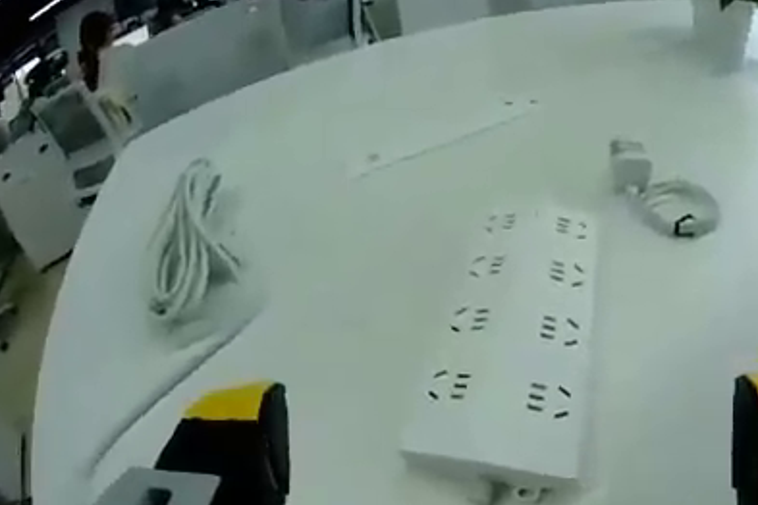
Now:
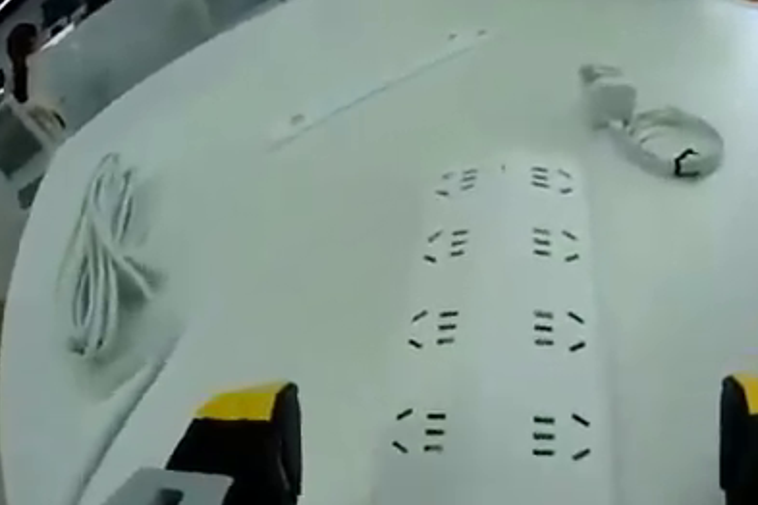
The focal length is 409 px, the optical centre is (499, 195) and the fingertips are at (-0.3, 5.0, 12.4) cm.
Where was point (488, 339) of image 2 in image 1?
[507, 330]
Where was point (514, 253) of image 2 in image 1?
[535, 276]
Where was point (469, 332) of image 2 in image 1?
[495, 324]
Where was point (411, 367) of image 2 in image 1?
[450, 343]
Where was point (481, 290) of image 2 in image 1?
[507, 298]
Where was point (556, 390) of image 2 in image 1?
[550, 368]
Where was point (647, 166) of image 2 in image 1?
[654, 227]
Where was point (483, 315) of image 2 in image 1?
[506, 314]
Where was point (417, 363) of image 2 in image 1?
[454, 341]
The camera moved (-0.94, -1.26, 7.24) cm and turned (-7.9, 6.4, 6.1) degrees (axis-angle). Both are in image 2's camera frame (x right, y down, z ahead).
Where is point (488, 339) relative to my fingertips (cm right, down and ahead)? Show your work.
Match in image 1: (507, 330)
Lens distortion: small
With the camera's turn undone = (507, 330) rotated by (7.9, -6.4, -6.1) degrees = (473, 271)
Disparity in y = 271 − 339 = -68 px
Pixels from centre = 271 − 195 = 76 px
Depth = (focal length × move down − pixels from centre × move ahead) ÷ disparity = (409 × (-1.26) − 76 × 7.24) ÷ (-68) = (-515.34 − 550.24) ÷ (-68) = -1065.58 ÷ (-68) = 15.7 cm
Right of the camera ≈ -0.4 cm
Down from the camera ≈ 5.8 cm
From the fingertips = (right, down, depth) − fingertips = (-0.4, 5.8, 15.7) − (-0.3, 5.0, 12.4) = (-0.1, 0.8, 3.3) cm
Would closing now pinch that exact spot? no
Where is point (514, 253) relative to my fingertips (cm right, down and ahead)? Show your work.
Match in image 1: (535, 276)
Lens distortion: small
With the camera's turn undone = (535, 276) rotated by (7.9, -6.4, -6.1) degrees = (494, 217)
Disparity in y = 217 − 253 = -36 px
Pixels from centre = 217 − 195 = 22 px
Depth = (focal length × move down − pixels from centre × move ahead) ÷ disparity = (409 × (-1.26) − 22 × 7.24) ÷ (-36) = (-515.34 − 159.28) ÷ (-36) = -674.62 ÷ (-36) = 18.7 cm
Right of the camera = (x − centre x) × depth ÷ focal length = (514 − 499) × 18.7 ÷ 409 = 0.7 cm
Down from the camera = (y − centre y) × depth ÷ focal length = (253 − 195) × 18.7 ÷ 409 = 2.7 cm
From the fingertips = (right, down, depth) − fingertips = (0.7, 2.7, 18.7) − (-0.3, 5.0, 12.4) = (1.0, -2.3, 6.3) cm
Would closing now pinch that exact spot? no
